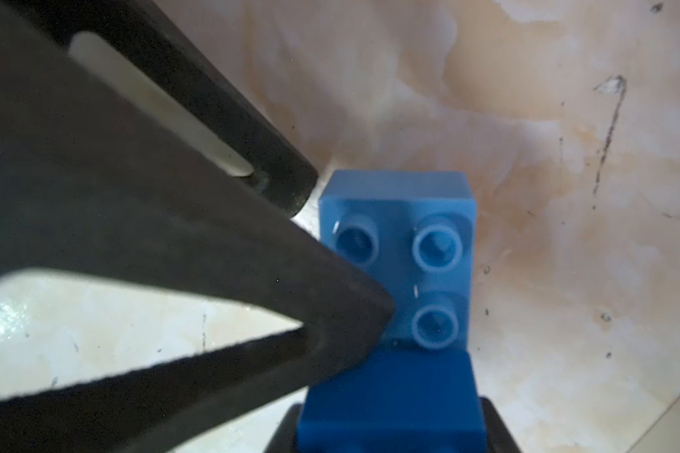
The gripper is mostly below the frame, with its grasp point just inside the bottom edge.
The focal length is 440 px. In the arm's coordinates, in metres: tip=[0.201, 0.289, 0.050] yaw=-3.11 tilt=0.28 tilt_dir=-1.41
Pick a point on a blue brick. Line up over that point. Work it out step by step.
Blue brick: pixel (397, 219)
Going straight down, the gripper lands at: (397, 431)
Offset right in the image ≈ -0.001 m
Offset up in the image ≈ 0.044 m
Image right, in the arm's axes = (cos(yaw), sin(yaw)) = (cos(-3.11), sin(-3.11)) = (-1.000, -0.032)
Image up, in the arm's axes = (-sin(yaw), cos(yaw)) = (0.032, -1.000)
Move = offset right × image right + offset up × image up = -0.001 × (-1.000, -0.032) + 0.044 × (0.032, -1.000) = (0.002, -0.044) m
Target = tip + move = (0.201, 0.289) + (0.002, -0.044) = (0.203, 0.245) m
Length of the move = √(0.002² + (-0.044)²) = 0.044 m
Lined up before moving (within 0.02 m)? 0.044 ≥ 0.02, so no
